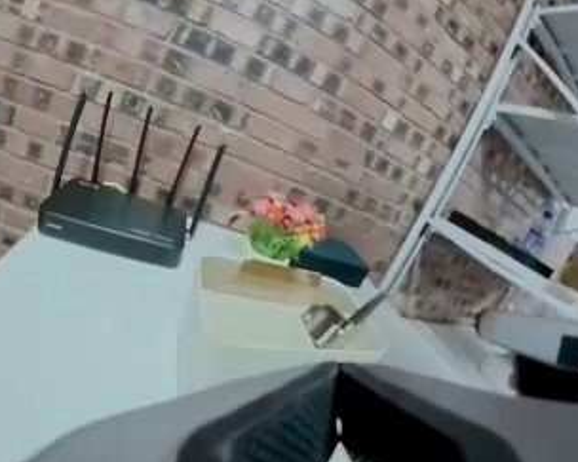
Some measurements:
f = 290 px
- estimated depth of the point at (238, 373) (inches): 9.4
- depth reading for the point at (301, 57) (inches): 23.9
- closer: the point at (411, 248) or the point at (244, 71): point at (244, 71)
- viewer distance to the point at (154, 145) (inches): 24.2
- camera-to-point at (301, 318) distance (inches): 12.8
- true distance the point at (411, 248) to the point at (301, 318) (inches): 25.4
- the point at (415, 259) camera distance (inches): 37.6
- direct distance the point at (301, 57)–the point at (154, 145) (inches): 15.3
